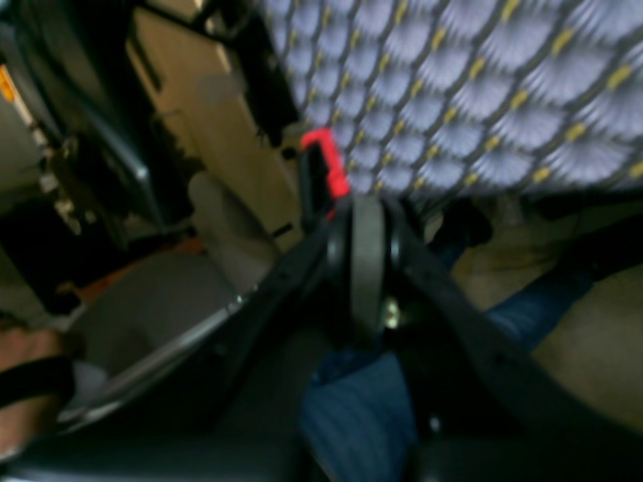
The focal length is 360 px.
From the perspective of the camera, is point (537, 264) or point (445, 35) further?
point (537, 264)

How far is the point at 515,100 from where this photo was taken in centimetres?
16.4

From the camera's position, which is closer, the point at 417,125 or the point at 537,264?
the point at 417,125

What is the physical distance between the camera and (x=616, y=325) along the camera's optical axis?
90.4cm

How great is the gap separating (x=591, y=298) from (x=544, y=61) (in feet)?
3.443

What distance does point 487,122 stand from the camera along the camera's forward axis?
7.08 inches

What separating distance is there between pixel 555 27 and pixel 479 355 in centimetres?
14.8

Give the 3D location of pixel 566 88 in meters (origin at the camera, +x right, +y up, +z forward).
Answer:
(0.104, 0.065, 0.145)

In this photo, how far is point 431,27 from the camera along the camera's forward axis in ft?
0.591

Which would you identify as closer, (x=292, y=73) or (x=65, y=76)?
(x=292, y=73)

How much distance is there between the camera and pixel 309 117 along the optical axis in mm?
291

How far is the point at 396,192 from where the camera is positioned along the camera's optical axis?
25.6 cm

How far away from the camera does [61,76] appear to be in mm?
437

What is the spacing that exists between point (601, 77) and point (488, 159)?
0.062m

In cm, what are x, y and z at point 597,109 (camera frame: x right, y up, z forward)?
(11.4, 5.5, 13.9)

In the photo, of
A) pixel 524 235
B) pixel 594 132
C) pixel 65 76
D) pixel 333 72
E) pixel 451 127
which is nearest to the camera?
pixel 594 132

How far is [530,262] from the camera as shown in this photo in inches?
41.11

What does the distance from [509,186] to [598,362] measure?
114.4 centimetres

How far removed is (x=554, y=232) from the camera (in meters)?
0.948

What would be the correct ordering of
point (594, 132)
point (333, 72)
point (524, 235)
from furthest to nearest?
point (524, 235)
point (333, 72)
point (594, 132)

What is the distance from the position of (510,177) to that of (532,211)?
3.077 ft

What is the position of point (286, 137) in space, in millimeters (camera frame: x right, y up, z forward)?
(-102, 313, 1122)

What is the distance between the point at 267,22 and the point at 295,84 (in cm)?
4.7
